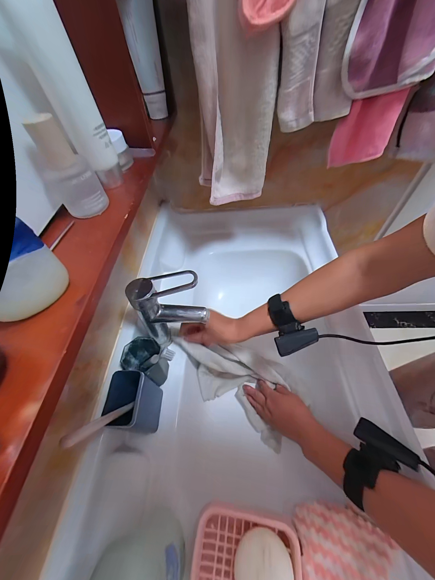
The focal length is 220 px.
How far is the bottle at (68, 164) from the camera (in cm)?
21.0
